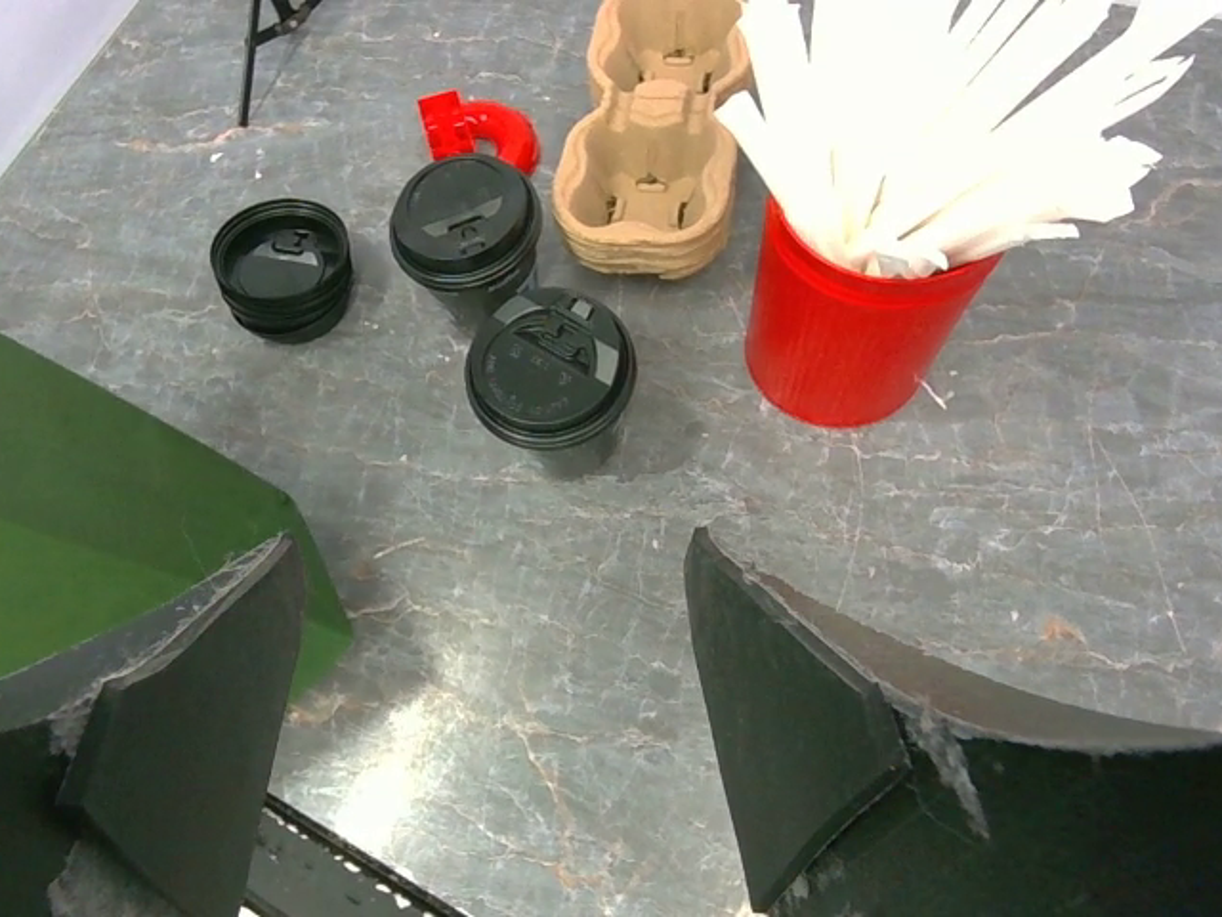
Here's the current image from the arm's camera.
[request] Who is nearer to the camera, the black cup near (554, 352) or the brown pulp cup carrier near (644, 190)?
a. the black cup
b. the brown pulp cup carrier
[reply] a
